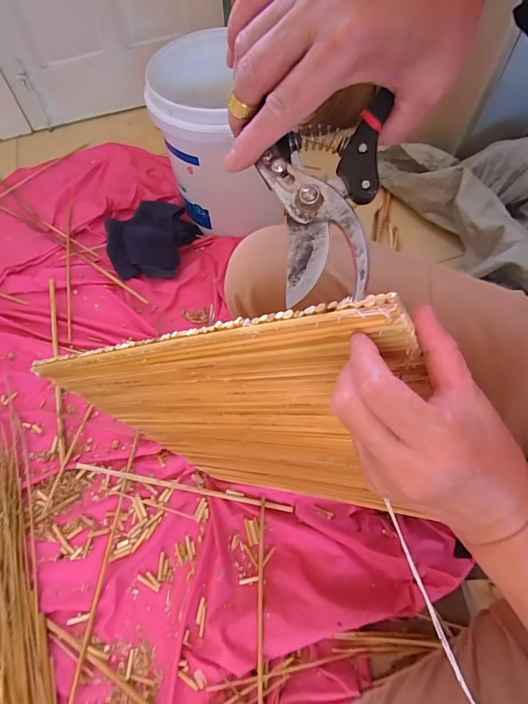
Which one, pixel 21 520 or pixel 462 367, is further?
pixel 21 520

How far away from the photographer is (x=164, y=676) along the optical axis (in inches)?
22.09

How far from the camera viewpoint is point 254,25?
0.647 feet

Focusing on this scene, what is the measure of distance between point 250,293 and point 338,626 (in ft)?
1.577

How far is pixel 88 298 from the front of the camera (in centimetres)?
82.7

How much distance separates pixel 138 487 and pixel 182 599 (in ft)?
0.568

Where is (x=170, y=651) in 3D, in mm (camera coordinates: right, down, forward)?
(-131, 412, 576)

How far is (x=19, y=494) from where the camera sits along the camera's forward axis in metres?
0.649

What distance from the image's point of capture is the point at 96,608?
0.589m

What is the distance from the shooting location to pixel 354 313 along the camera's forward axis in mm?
227

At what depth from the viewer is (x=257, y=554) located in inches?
24.71

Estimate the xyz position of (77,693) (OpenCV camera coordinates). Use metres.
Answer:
(-0.252, 0.457, 0.556)

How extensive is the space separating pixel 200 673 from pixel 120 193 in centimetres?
93.7

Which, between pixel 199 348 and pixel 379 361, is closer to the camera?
pixel 379 361

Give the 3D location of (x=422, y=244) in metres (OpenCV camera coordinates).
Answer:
(0.356, -0.246, 0.907)

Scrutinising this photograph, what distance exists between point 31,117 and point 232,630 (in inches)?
51.13

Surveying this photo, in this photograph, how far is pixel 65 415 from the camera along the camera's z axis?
0.704 metres

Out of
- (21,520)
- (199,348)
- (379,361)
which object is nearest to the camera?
(379,361)

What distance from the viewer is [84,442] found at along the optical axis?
0.700 m

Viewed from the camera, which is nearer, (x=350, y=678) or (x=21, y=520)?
(x=350, y=678)

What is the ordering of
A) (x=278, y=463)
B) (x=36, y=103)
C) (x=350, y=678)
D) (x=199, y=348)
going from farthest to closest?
(x=36, y=103), (x=350, y=678), (x=278, y=463), (x=199, y=348)

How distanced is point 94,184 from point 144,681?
1.016m

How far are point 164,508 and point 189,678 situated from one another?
0.702ft
